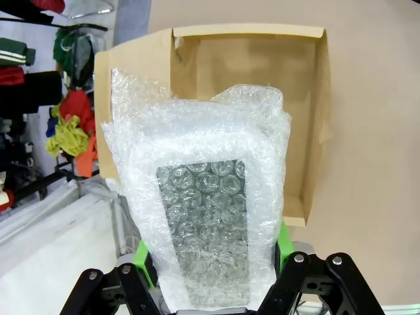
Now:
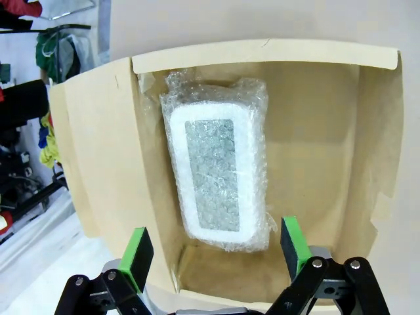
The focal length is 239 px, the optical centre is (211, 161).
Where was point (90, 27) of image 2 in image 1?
[106, 29]
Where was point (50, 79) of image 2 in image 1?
[64, 72]
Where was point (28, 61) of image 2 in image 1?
[44, 54]
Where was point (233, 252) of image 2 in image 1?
hidden
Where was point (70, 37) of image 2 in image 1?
[88, 35]
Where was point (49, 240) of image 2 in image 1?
[46, 224]
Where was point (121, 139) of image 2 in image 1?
[157, 79]
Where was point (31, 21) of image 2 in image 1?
[51, 17]
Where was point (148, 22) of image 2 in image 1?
[177, 17]
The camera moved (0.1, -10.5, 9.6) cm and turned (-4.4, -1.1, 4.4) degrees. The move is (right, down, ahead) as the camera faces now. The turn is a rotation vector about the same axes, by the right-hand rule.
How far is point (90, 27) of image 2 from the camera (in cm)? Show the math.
Match in image 1: (106, 29)
Lens distortion: too large to triangulate
Estimated depth ≈ 116.2 cm
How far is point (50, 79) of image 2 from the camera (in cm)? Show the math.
Match in image 1: (64, 72)
Lens distortion: too large to triangulate
Estimated depth ≈ 116.2 cm
